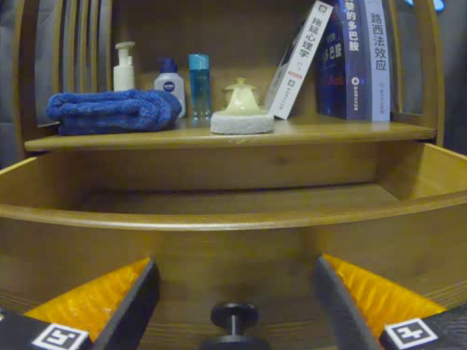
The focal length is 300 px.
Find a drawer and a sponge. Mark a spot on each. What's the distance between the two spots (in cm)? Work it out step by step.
Drawer: at (23, 250), depth ≈ 14.0 cm
Sponge: at (228, 124), depth ≈ 33.0 cm
Offset in the image plane ≈ 15.8 cm
Depth offset = 33.0 − 14.0 = 19.0 cm
Total distance = √(offset in the image plane² + depth offset²) = √(15.8² + 19.0²) = 24.7 cm
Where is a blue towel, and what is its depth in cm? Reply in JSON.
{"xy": [130, 110], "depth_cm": 37.0}
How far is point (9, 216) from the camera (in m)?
0.14
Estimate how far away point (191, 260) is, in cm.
14.0
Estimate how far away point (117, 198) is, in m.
0.45
